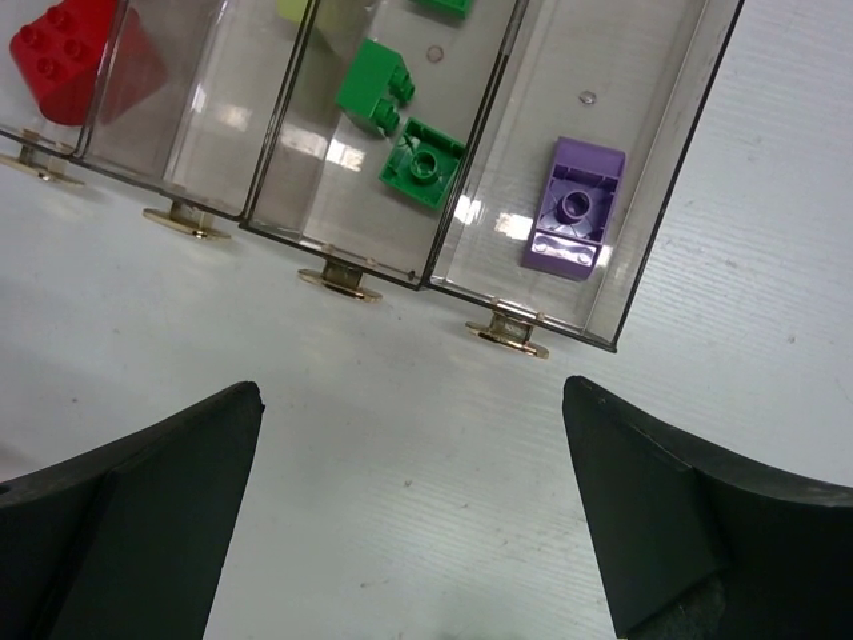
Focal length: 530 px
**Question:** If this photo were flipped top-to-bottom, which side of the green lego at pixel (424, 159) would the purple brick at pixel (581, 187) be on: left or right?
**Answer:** right

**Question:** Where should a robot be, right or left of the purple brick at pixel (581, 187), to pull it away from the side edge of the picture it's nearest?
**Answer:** left

